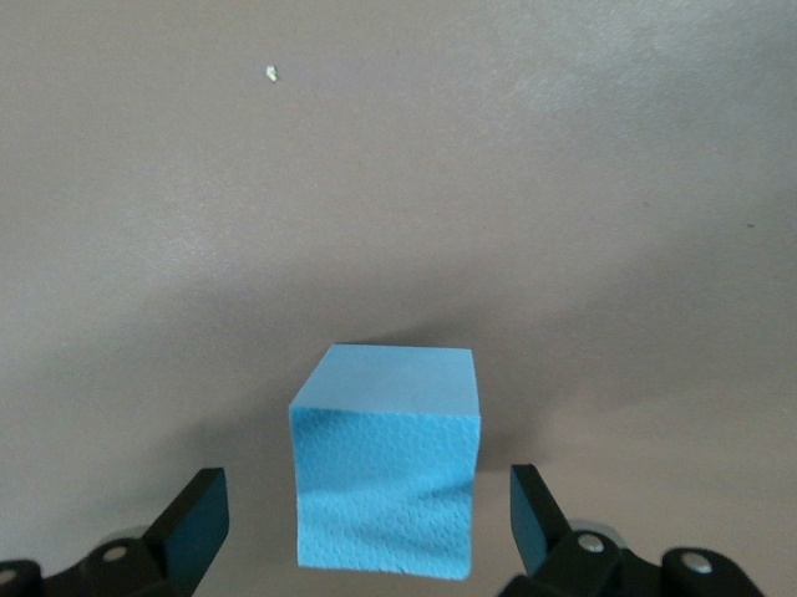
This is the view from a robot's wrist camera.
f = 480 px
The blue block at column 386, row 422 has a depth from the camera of 14 cm.
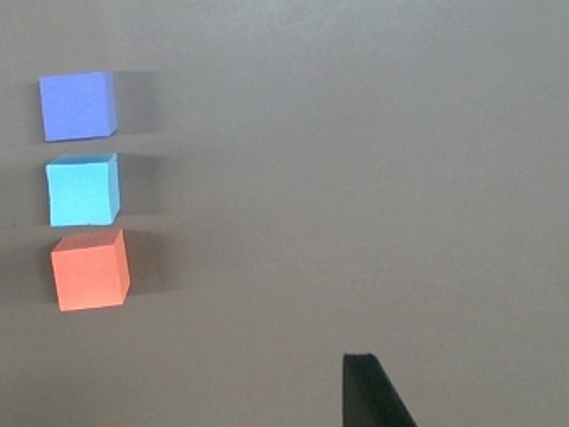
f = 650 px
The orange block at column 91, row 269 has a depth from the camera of 63 cm.
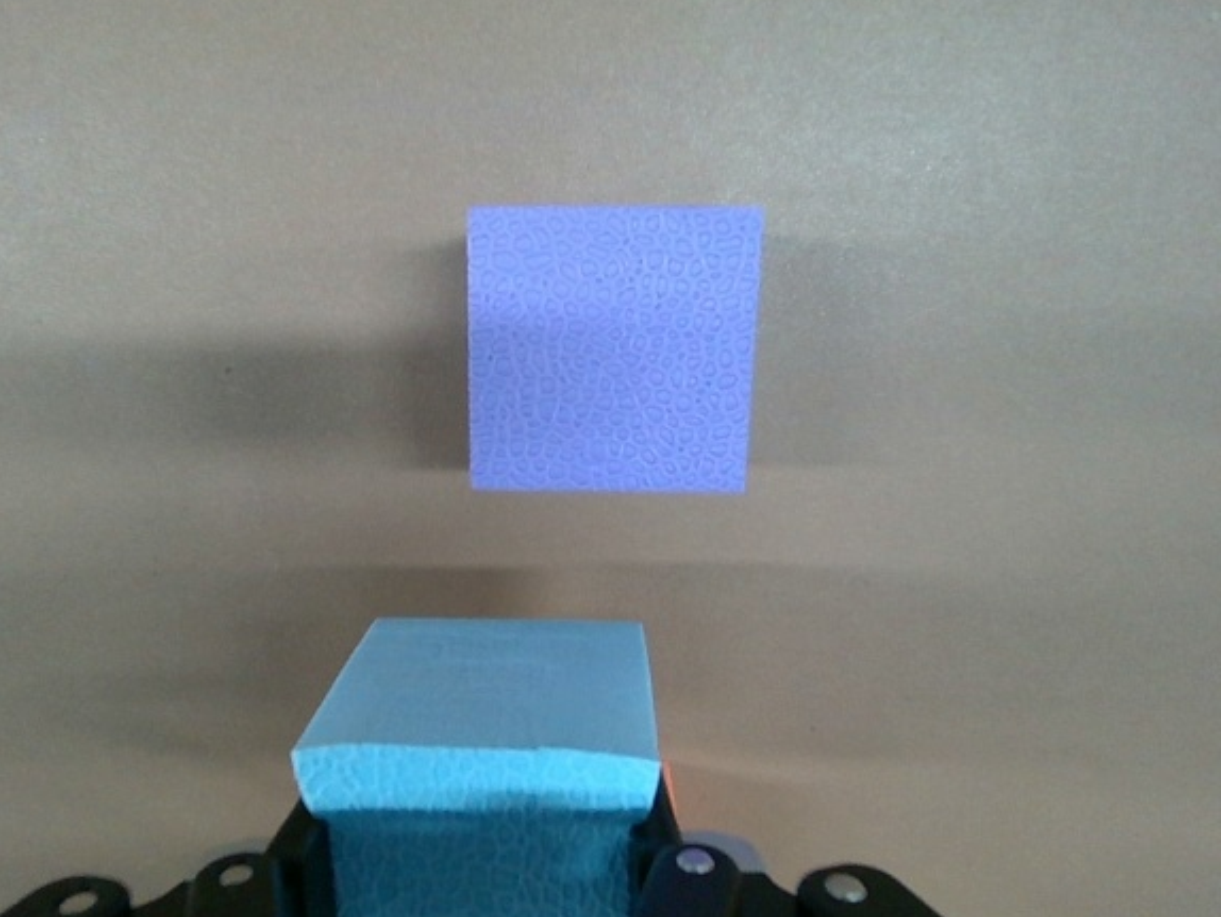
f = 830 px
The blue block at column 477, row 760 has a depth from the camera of 13 cm.
